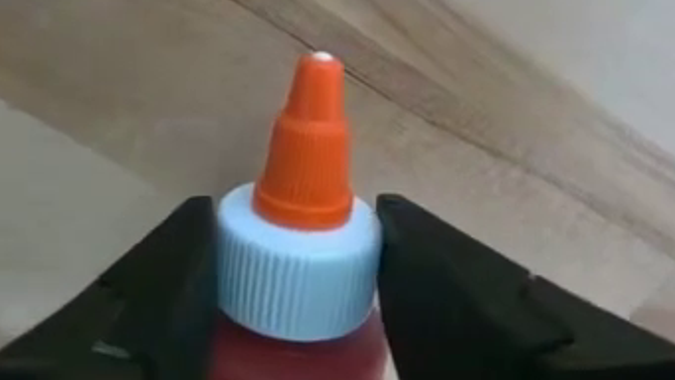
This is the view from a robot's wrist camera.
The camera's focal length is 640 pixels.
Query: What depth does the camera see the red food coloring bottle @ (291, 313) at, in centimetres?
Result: It's roughly 9.6 centimetres from the lens.
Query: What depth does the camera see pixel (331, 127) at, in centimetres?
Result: It's roughly 9.6 centimetres from the lens.
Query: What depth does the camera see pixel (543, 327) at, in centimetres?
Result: It's roughly 7.0 centimetres from the lens.
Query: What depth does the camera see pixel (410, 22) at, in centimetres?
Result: It's roughly 11.1 centimetres from the lens.
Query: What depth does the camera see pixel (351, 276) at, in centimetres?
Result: It's roughly 9.8 centimetres from the lens.
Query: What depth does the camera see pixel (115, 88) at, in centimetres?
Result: It's roughly 10.8 centimetres from the lens.
